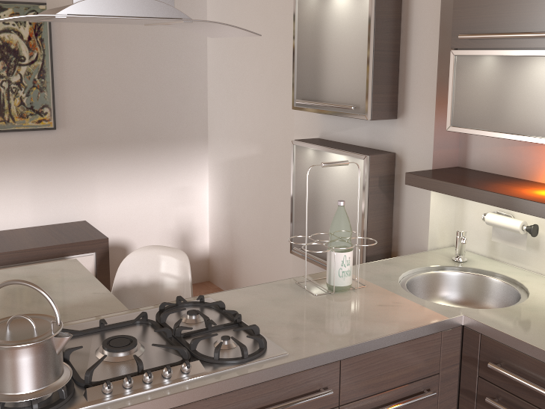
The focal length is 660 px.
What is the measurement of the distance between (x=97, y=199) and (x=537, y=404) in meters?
3.32

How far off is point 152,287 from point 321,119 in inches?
47.0

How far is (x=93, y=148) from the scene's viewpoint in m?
4.46

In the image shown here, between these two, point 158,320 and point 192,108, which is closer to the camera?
point 158,320

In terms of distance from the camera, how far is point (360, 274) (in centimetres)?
254

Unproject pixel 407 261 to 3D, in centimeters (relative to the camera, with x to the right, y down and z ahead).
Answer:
(55, 23, 270)

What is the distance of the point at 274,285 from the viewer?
7.90ft

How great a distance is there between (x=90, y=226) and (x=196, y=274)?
104 cm

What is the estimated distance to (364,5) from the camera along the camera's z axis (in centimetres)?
277

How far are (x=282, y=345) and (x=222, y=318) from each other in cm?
25

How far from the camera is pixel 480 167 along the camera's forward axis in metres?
2.73

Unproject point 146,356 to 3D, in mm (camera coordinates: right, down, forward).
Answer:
(-342, 412, 1824)

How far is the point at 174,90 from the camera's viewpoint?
469cm

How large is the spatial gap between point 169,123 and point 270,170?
969 millimetres

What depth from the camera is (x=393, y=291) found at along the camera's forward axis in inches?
92.6

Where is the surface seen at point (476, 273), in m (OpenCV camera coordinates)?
(0.80, 0.27, 2.60)

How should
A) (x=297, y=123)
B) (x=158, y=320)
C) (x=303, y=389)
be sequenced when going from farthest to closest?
(x=297, y=123) → (x=158, y=320) → (x=303, y=389)

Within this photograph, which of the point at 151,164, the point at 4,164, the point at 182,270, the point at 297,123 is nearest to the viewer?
the point at 182,270

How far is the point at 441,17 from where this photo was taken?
2629 millimetres

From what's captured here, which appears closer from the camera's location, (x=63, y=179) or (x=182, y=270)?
(x=182, y=270)

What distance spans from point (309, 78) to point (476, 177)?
982mm

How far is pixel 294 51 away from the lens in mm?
3241

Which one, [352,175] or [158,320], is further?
[352,175]
